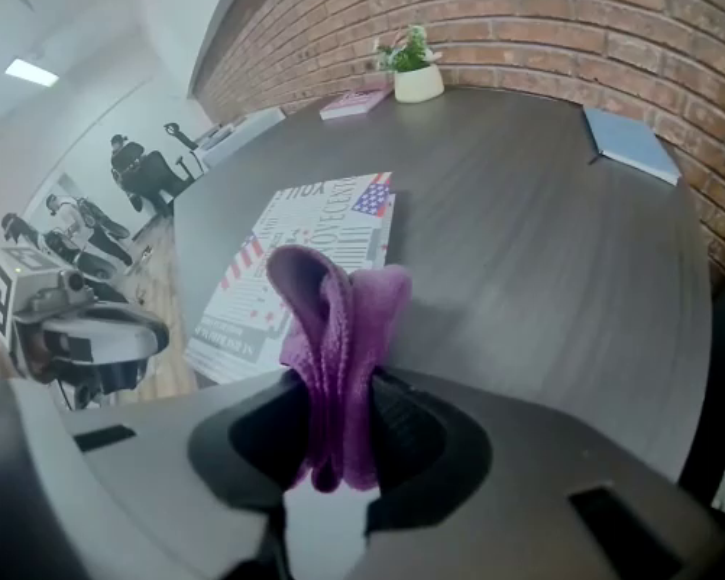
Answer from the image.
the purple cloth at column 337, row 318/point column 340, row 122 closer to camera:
purple cloth at column 337, row 318
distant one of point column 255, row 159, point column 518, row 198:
point column 255, row 159
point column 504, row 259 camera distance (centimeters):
17.7
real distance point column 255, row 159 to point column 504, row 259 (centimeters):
64.0
